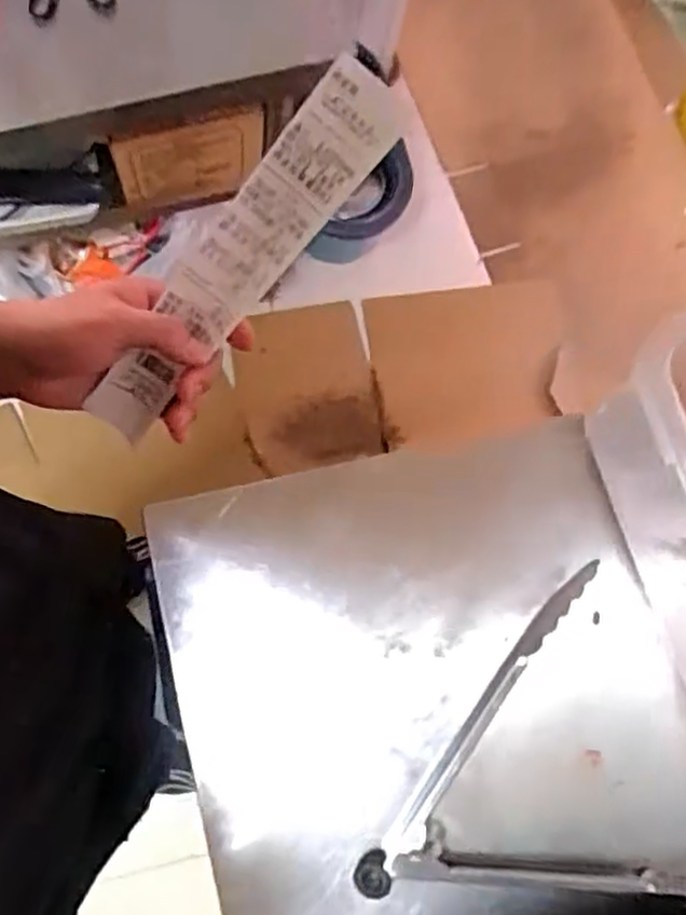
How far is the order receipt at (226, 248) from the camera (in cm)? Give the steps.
Edges: (383, 79), (96, 417)
Physical size ≈ 26.1 cm
Apparent size = √((383 - 96)² + (417 - 79)²) = 443 px
Focal length ≈ 750 px
Distance from the camera = focal length × physical size / apparent size = 750 × 26.1 / 443 = 44.2 cm
